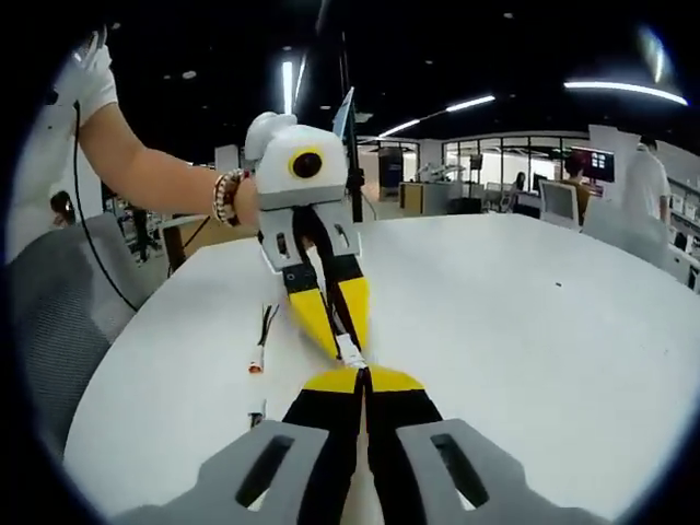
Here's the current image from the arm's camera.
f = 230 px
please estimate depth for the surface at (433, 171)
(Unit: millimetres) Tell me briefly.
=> In this image, the depth of the surface at (433, 171) is roughly 5045 mm.
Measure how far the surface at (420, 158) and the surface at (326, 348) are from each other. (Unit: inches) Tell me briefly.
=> distance from the surface at (420, 158) to the surface at (326, 348) is roughly 254.0 in
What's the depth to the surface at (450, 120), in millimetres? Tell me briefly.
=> The surface at (450, 120) lies at roughly 4797 mm from the camera.
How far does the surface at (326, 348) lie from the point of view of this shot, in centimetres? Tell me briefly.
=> The depth of the surface at (326, 348) is 13.8 cm.
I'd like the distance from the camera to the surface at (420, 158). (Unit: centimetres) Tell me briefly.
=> The camera is separated from the surface at (420, 158) by 560.3 cm.
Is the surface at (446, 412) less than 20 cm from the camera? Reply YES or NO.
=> YES
